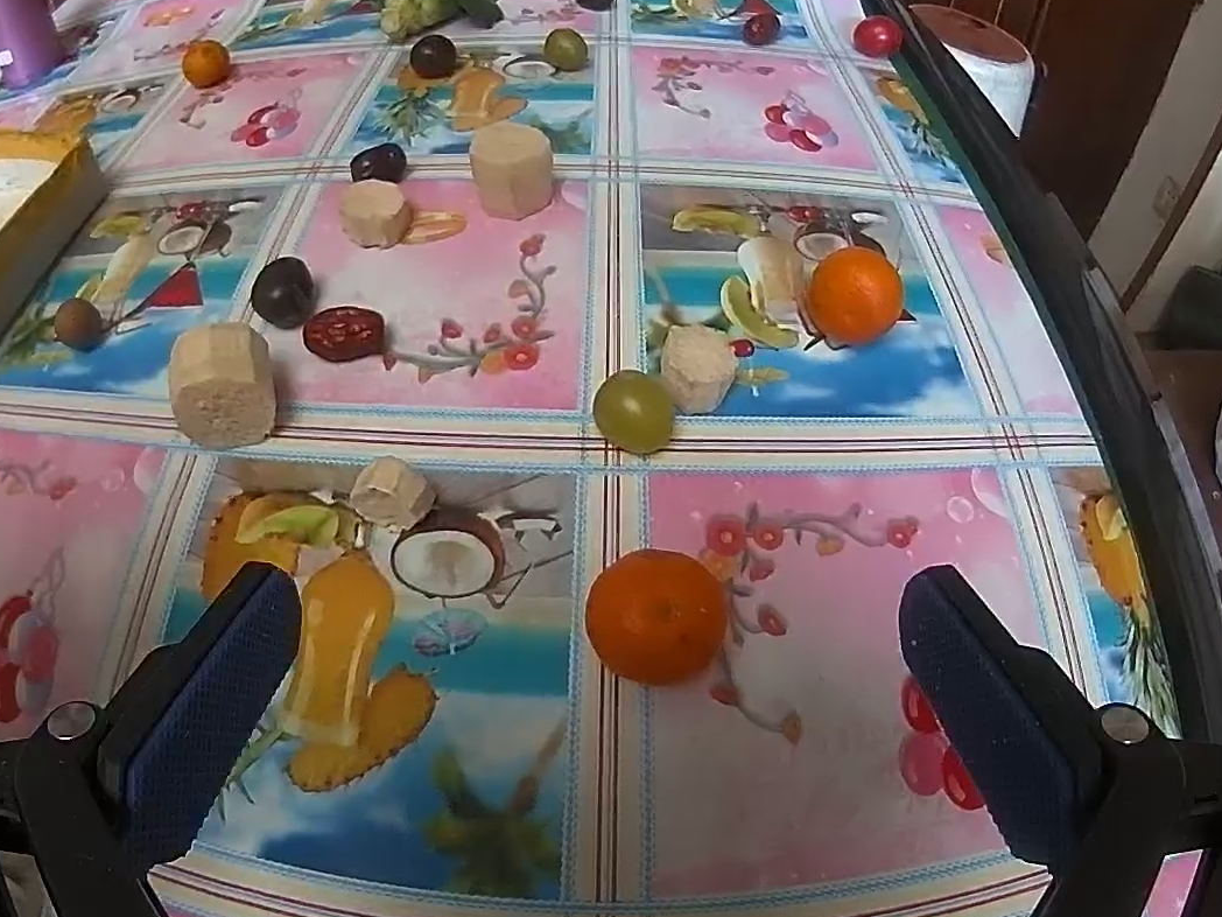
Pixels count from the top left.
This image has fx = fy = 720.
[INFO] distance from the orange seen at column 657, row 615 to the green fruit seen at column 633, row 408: 6.9 cm.
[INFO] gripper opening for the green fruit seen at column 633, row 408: 2.5 cm.
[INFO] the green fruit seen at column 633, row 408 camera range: 21.4 cm.
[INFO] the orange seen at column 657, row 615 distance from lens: 16.2 cm.
